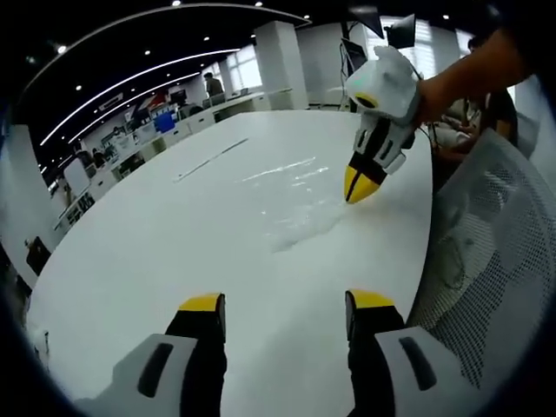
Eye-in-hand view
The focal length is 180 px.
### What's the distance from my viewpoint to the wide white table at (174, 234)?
29.3 cm

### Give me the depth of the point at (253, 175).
39.8 cm

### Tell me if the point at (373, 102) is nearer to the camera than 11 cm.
No

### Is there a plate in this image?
No

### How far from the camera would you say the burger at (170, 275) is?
No burger in view

